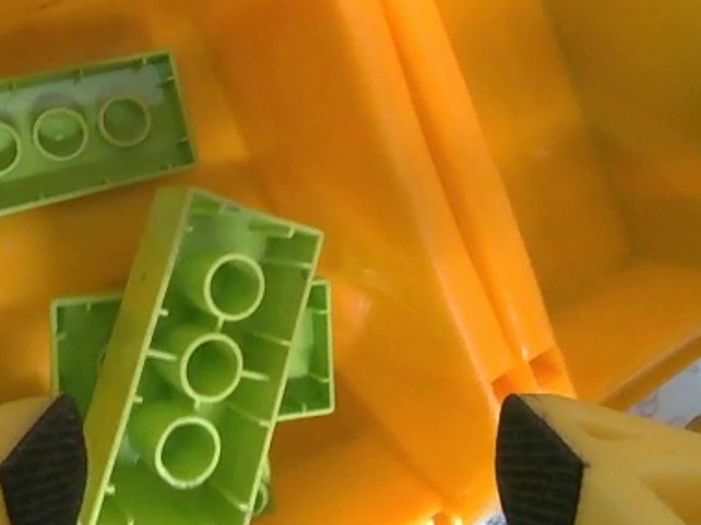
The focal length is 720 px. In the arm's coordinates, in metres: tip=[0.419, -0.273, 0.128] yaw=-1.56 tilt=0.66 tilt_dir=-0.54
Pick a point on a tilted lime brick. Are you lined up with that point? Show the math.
Tilted lime brick: pixel (202, 368)
Spot straight below the gripper: (186, 364)
Gap right in the picture: about 0.004 m
Gap up in the picture: about -0.002 m
Picture right, in the arm's axes = (cos(yaw), sin(yaw)) = (cos(-1.56), sin(-1.56)) = (0.011, -1.000)
Picture up, in the arm's axes = (-sin(yaw), cos(yaw)) = (1.000, 0.011)
Move = gap right * picture right + gap up * picture up = 0.004 * (0.011, -1.000) + (-0.002) * (1.000, 0.011) = (-0.002, -0.004) m
Goal = tip + move = (0.419, -0.273) + (-0.002, -0.004) = (0.417, -0.277) m
Length of the move = sqrt((-0.002)^2 + (-0.004)^2) = 0.004 m
Lined up (within 0.02 m)? 0.004 < 0.02, so yes
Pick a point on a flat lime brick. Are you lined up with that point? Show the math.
Flat lime brick: pixel (54, 134)
Spot straight below the gripper: (186, 364)
Gap right in the picture: about -0.022 m
Gap up in the picture: about 0.051 m
Picture right, in the arm's axes = (cos(yaw), sin(yaw)) = (cos(-1.56), sin(-1.56)) = (0.011, -1.000)
Picture up, in the arm's axes = (-sin(yaw), cos(yaw)) = (1.000, 0.011)
Move = gap right * picture right + gap up * picture up = -0.022 * (0.011, -1.000) + 0.051 * (1.000, 0.011) = (0.051, 0.023) m
Goal = tip + move = (0.419, -0.273) + (0.051, 0.023) = (0.470, -0.250) m
Length of the move = sqrt(0.051^2 + 0.023^2) = 0.056 m
Lined up (within 0.02 m)? 0.056 >= 0.02, so no
